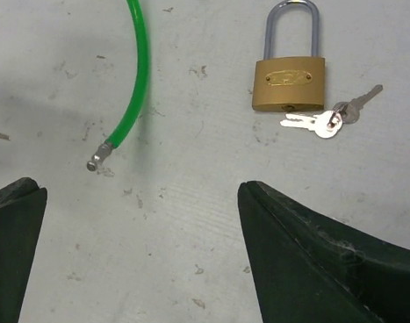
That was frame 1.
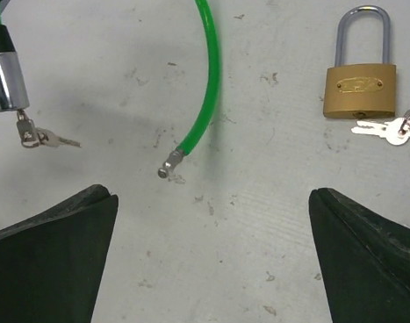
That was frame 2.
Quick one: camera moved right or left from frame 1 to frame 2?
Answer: left
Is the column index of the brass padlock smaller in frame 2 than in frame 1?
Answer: no
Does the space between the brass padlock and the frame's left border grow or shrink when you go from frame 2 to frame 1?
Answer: shrink
